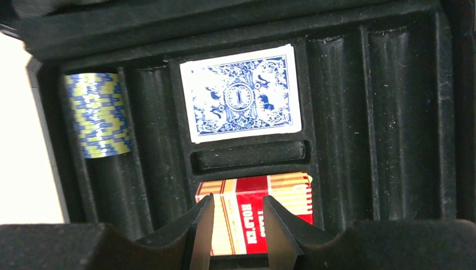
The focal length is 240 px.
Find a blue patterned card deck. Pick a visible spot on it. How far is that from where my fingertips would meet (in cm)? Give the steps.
Where the fingertips would meet: at (238, 198), depth ~ 14.6 cm
Blue patterned card deck: at (240, 86), depth ~ 19.3 cm
Ahead = object depth - fingertip depth = 19.3 - 14.6 = 4.7 cm
Right of the fingertips ~ 0.1 cm
Down from the fingertips ~ -7.6 cm
Distance = sqrt(ahead**2 + right**2 + down**2) = sqrt(4.7**2 + 0.1**2 + (-7.6)**2) = 8.9 cm
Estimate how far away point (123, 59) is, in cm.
18.7
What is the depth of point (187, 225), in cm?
8.8
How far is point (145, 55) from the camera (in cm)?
18.5
